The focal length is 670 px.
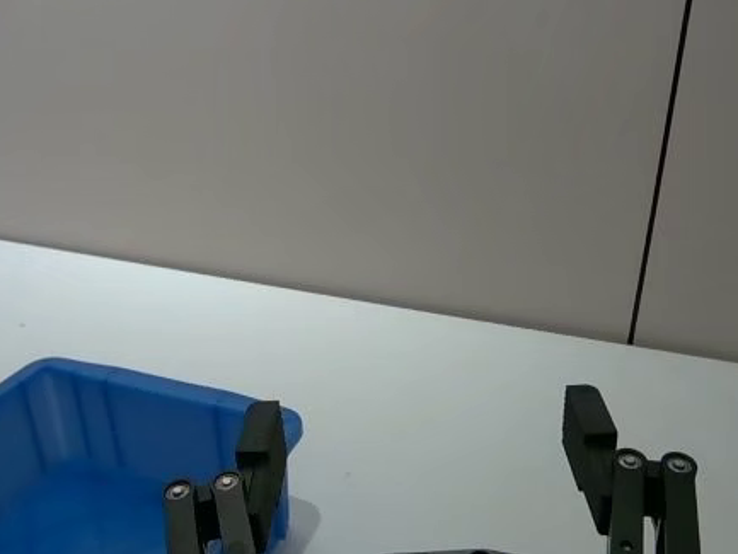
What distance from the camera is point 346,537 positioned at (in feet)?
1.269

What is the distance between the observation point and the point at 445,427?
472mm

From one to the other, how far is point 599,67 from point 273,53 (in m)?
0.264

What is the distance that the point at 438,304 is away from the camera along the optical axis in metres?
0.614

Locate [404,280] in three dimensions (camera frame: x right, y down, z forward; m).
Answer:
(0.033, 0.003, 0.615)

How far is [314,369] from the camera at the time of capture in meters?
0.533

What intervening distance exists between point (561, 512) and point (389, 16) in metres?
0.376

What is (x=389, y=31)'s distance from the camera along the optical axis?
0.520 m

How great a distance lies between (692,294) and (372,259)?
27.5 centimetres

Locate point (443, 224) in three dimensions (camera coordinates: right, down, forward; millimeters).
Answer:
(65, -46, 578)

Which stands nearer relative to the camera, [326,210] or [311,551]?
[311,551]

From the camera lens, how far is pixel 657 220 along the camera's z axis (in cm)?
51.5

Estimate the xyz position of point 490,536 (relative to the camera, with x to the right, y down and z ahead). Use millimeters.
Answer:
(69, 148, 387)

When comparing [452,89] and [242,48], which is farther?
[242,48]

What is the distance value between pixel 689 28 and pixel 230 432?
1.327ft

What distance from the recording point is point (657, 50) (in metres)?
0.463

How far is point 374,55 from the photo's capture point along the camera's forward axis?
53.2cm

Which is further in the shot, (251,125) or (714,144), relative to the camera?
(251,125)

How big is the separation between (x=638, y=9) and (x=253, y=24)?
0.304m

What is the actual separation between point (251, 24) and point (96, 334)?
0.290 metres

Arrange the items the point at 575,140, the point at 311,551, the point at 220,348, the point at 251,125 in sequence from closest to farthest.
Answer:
1. the point at 311,551
2. the point at 575,140
3. the point at 220,348
4. the point at 251,125

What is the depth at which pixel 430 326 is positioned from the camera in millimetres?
584

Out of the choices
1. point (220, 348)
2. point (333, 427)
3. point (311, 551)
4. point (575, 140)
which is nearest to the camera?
point (311, 551)
